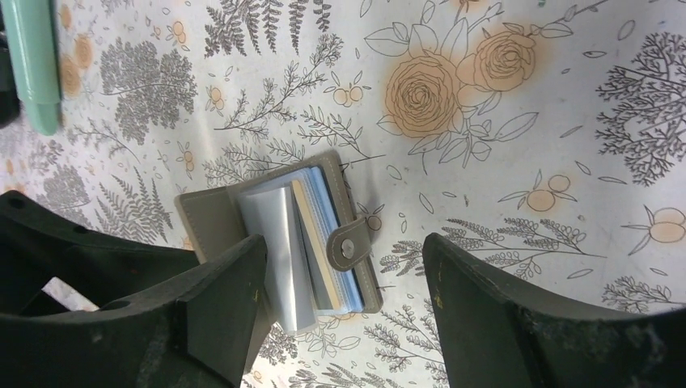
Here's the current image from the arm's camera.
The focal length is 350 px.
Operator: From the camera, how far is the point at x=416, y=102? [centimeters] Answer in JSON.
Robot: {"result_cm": 18.4}
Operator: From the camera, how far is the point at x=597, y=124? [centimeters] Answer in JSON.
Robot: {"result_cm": 14.7}
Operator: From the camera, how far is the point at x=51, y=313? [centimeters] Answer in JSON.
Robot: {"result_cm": 19.3}
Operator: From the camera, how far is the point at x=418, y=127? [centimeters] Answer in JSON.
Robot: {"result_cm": 18.6}
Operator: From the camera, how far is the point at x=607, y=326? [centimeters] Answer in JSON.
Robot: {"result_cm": 4.3}
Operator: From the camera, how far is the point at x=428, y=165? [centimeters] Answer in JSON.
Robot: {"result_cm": 18.7}
